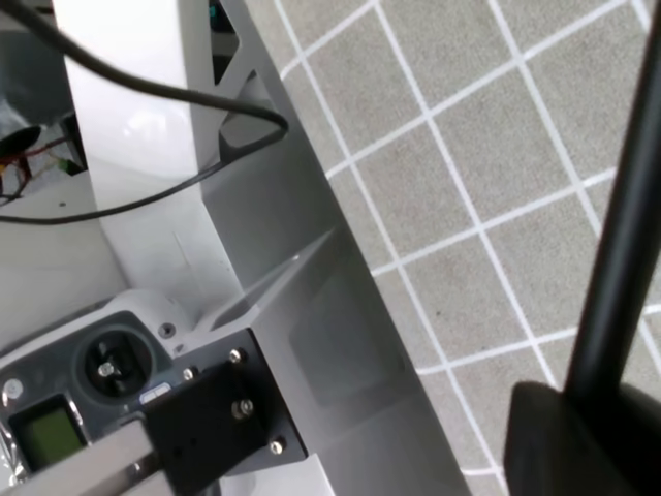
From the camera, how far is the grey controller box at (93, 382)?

approximately 0.390 m

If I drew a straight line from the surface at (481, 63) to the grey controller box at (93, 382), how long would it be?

approximately 0.297 m

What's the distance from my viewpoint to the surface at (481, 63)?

approximately 0.215 m

